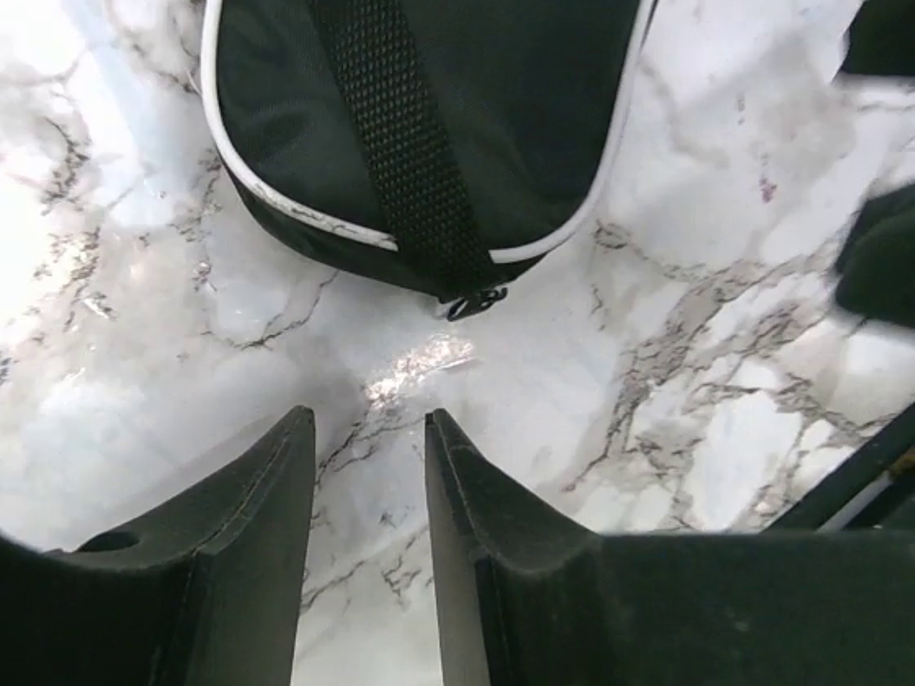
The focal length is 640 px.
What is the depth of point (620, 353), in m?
0.203
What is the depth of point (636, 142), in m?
0.201
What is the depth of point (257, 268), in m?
0.163
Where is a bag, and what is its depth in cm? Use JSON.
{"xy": [415, 102], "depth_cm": 13.7}
